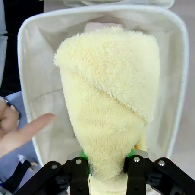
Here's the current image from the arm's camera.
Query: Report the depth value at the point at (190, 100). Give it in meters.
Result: 0.278 m
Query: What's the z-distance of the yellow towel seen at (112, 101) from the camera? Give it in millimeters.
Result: 93 mm
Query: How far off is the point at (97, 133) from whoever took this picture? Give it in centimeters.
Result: 10.1 cm
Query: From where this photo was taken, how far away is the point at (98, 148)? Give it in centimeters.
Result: 10.5 cm
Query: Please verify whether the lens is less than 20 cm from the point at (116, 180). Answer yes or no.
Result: yes
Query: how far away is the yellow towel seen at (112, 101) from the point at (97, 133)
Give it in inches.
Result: 1.0 in
